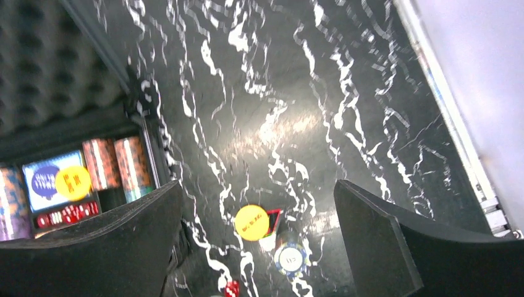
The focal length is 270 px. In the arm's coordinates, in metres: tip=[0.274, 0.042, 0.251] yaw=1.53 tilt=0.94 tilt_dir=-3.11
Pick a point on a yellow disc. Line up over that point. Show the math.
Yellow disc: pixel (251, 219)
Spot straight below the gripper: (272, 174)
Error right in the image ≈ -0.028 m
Error up in the image ≈ -0.062 m
Image right, in the arm's axes = (cos(yaw), sin(yaw)) = (cos(1.53), sin(1.53)) = (0.041, 0.999)
Image up, in the arm's axes = (-sin(yaw), cos(yaw)) = (-0.999, 0.041)
Move = error right × image right + error up × image up = -0.028 × (0.041, 0.999) + (-0.062) × (-0.999, 0.041) = (0.061, -0.031) m
Goal = tip + move = (0.274, 0.042) + (0.061, -0.031) = (0.335, 0.011) m
Distance to move = √(0.061² + (-0.031)²) = 0.068 m
Already lined up (within 0.02 m)? 0.068 ≥ 0.02, so no
